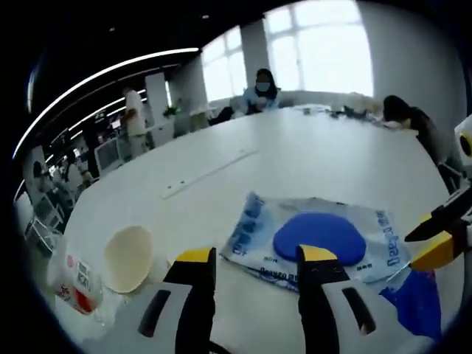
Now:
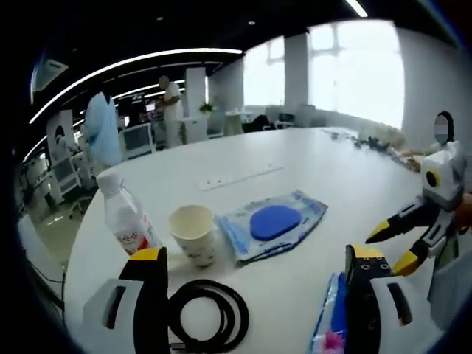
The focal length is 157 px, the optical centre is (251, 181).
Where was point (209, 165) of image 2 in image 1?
[171, 167]
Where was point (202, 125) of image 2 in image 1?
[168, 131]
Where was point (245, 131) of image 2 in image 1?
[210, 125]
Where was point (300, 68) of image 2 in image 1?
[259, 53]
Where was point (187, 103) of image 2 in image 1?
[151, 112]
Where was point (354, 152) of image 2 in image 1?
[331, 123]
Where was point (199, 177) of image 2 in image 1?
[160, 183]
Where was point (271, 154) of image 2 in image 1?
[241, 140]
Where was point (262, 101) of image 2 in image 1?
[225, 94]
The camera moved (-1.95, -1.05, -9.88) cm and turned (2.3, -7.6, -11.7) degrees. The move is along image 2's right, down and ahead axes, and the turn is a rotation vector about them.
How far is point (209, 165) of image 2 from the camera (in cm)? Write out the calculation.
Match in image 1: (171, 167)
Lens distortion: too large to triangulate
Depth ≈ 58.4 cm
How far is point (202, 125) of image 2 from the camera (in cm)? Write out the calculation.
Match in image 1: (168, 131)
Lens distortion: too large to triangulate
Depth ≈ 273.3 cm
